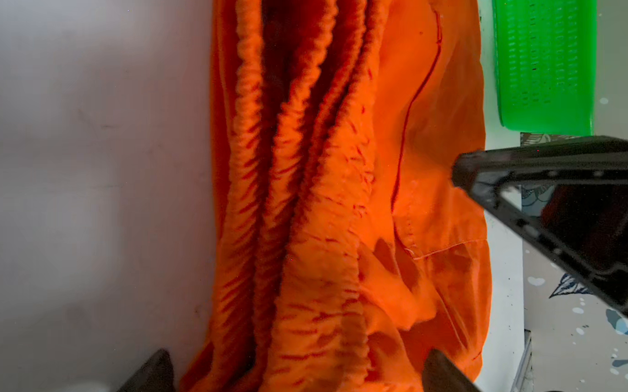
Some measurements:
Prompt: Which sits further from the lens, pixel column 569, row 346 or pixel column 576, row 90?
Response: pixel column 569, row 346

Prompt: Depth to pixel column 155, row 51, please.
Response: ~3.5 inches

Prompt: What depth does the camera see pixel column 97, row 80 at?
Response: ~3.1 inches

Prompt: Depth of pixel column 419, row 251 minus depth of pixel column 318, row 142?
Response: ~4.0 inches

